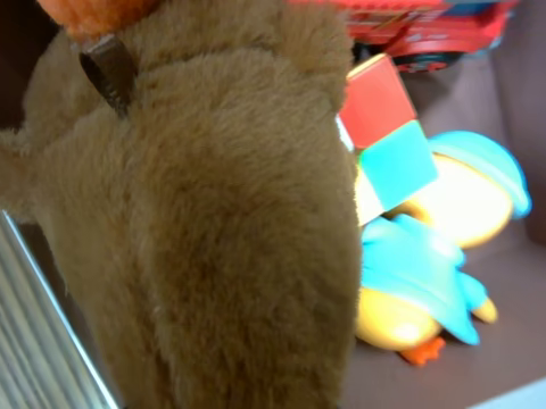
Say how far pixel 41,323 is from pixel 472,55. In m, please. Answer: Close to 0.248 m.
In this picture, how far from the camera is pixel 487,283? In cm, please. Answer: About 18.8 cm from the camera.
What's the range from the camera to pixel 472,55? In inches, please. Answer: 7.1 in.
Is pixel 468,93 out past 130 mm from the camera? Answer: yes
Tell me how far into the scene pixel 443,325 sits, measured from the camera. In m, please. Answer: Approximately 0.148 m.
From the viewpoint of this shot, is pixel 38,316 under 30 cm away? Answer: yes
